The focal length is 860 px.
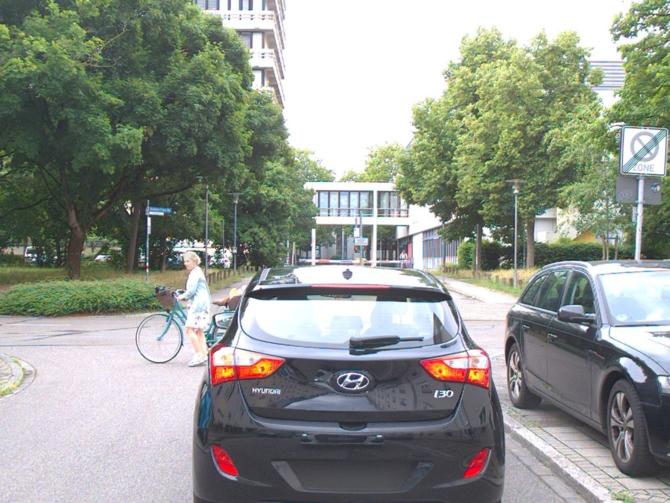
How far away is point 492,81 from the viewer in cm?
4334

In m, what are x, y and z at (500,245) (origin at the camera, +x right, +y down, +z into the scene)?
(10.69, -0.36, 55.56)

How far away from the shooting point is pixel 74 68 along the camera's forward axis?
76.9ft

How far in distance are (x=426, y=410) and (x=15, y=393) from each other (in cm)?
739

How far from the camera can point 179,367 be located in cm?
1245

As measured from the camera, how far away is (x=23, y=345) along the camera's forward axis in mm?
15330

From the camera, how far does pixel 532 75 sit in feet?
142

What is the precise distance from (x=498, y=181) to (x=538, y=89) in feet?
15.2

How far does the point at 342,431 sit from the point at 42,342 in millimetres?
12718

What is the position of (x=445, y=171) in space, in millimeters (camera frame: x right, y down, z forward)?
(6151, -4259, 47839)

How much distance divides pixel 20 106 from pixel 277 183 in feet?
108

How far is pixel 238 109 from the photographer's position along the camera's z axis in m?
30.8

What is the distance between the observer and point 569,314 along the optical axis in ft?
23.2

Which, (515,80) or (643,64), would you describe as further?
(515,80)

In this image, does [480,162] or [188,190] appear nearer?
[188,190]

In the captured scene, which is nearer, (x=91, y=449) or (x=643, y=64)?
(x=91, y=449)

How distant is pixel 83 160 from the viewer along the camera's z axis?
27032mm

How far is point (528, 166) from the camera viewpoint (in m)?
42.4

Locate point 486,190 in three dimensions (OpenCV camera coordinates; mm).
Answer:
(7668, -2932, 43369)

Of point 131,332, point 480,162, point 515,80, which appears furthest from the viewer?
point 480,162

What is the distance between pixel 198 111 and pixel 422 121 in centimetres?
2288

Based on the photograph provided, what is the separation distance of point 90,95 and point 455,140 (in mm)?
26569

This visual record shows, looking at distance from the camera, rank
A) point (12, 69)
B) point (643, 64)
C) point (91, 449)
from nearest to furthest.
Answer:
point (91, 449)
point (12, 69)
point (643, 64)
